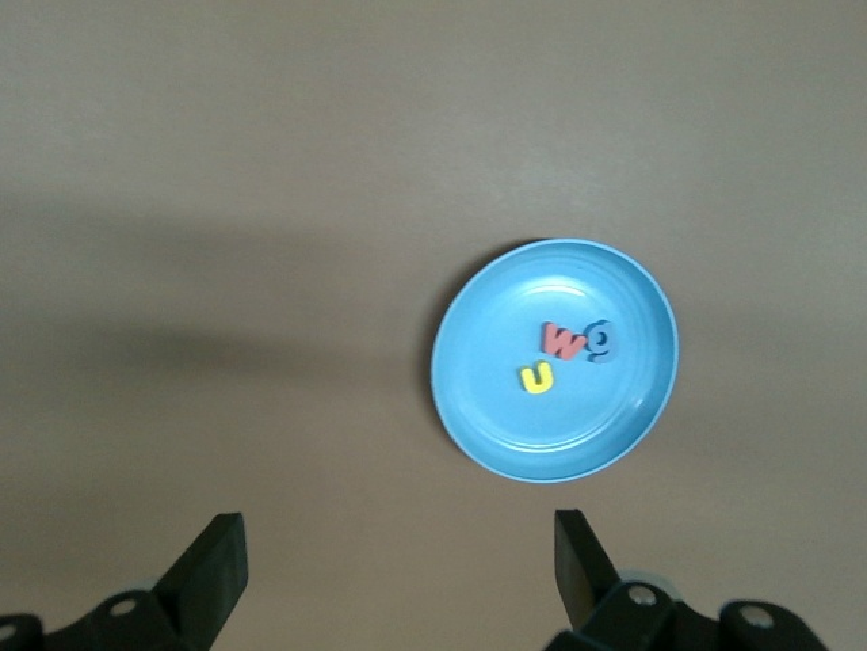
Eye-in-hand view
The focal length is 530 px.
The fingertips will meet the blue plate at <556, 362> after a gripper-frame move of 11 cm to the right, 0 cm up and 26 cm forward.
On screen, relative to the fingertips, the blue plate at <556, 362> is higher.
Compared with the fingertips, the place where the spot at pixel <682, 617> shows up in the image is lower.
